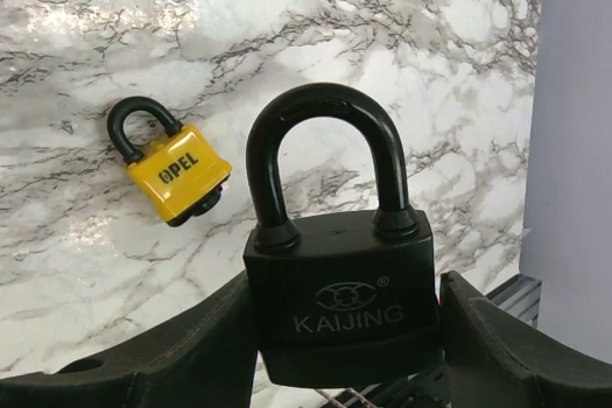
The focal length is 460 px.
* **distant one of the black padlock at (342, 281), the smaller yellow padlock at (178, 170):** The smaller yellow padlock
